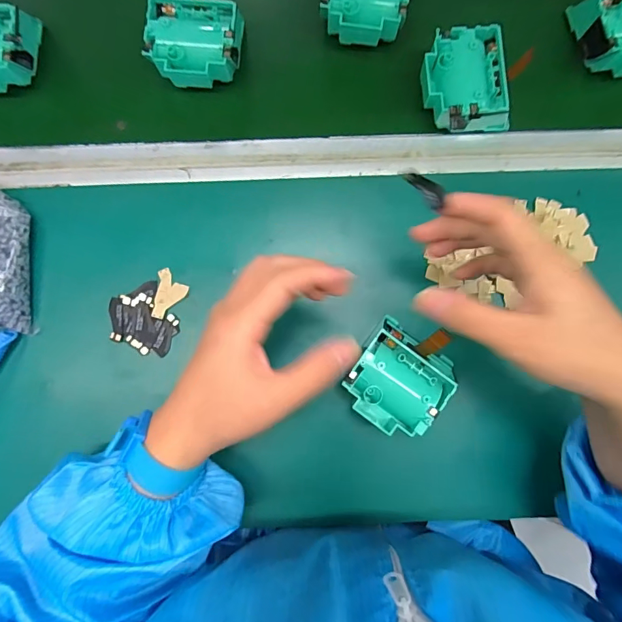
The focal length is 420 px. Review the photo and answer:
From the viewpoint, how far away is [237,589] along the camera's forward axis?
0.248 meters

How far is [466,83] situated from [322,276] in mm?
228

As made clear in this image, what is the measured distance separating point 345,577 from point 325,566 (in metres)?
0.018

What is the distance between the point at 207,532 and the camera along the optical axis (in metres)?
0.267

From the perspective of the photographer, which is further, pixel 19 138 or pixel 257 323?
pixel 19 138

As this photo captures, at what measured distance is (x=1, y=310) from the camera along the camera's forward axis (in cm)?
34.3

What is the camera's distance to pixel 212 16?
13.91 inches

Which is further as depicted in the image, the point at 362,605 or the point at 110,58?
the point at 110,58

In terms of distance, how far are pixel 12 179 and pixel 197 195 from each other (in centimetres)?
16.8

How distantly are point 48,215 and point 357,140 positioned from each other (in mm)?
285

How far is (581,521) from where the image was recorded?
279mm

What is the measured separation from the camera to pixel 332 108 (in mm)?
402

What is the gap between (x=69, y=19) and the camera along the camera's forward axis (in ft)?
1.326

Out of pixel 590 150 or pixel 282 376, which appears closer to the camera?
pixel 282 376

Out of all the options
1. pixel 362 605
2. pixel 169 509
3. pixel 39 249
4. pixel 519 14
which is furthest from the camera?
pixel 519 14

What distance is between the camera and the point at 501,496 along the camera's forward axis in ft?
1.241

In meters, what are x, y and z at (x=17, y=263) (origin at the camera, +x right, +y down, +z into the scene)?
(-0.247, -0.040, 0.349)

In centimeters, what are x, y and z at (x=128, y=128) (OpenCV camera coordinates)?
(-17.2, -17.2, 39.1)

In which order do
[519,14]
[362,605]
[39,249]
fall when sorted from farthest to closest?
[519,14]
[39,249]
[362,605]

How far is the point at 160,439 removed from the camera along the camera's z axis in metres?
0.258

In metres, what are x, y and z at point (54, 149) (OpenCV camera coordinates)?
(-0.234, -0.147, 0.379)

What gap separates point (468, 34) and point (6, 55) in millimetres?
388

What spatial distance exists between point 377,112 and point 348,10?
85 mm
